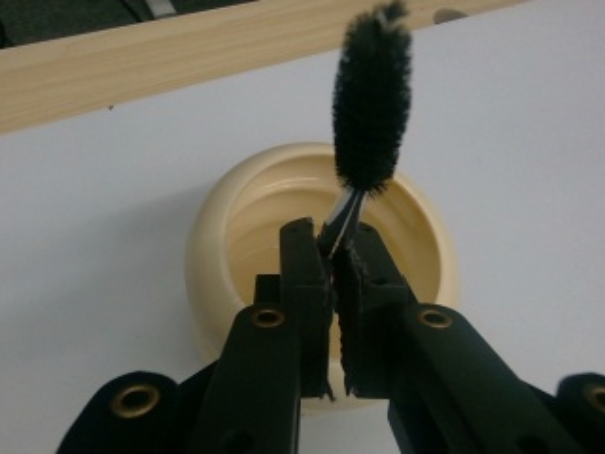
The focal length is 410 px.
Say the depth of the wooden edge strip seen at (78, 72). 11.9 inches
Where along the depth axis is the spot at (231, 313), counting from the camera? 5.1 inches
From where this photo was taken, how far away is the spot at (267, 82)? 11.9 inches
